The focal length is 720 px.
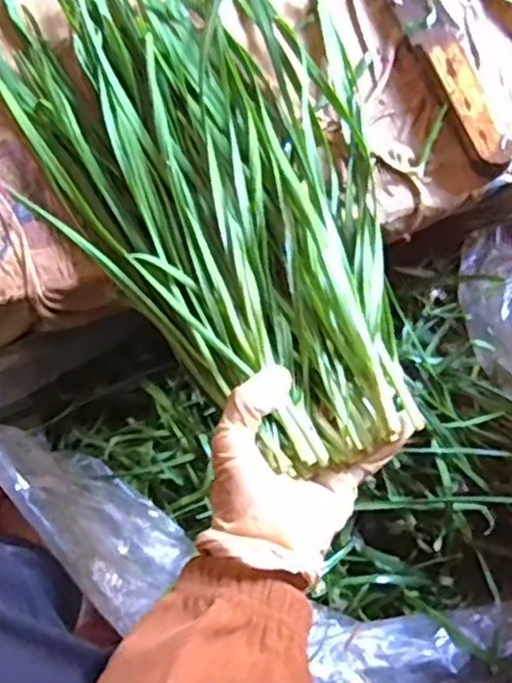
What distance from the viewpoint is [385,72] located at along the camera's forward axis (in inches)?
21.61

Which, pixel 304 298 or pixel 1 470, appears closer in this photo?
pixel 304 298

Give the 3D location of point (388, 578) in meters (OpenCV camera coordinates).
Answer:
(0.110, 0.197, 0.583)

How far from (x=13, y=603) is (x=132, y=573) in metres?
0.164

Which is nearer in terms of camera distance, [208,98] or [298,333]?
[298,333]

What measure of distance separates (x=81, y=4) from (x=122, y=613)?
0.445 metres

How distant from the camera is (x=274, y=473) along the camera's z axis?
39.4 centimetres

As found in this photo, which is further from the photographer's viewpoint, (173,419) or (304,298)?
(173,419)

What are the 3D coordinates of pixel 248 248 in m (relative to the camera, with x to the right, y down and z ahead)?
(-0.004, -0.057, 0.452)

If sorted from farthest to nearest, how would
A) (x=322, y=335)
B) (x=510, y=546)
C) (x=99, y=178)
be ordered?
(x=510, y=546) → (x=99, y=178) → (x=322, y=335)

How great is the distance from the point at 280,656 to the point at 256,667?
1.6 cm

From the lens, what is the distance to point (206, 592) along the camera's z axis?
355mm

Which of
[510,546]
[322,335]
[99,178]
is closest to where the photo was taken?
[322,335]

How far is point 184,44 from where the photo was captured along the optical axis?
1.813 ft

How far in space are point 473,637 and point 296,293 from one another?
31.6 centimetres

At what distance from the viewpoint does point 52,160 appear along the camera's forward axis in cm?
48.3

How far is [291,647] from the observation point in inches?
13.51

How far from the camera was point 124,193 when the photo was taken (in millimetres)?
502

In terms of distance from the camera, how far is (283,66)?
54.3 centimetres

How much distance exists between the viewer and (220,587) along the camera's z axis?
1.162 feet

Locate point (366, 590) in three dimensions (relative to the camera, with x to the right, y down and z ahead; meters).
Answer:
(0.093, 0.210, 0.590)

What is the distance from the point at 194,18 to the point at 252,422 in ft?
1.104

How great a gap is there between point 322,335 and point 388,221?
0.139 m
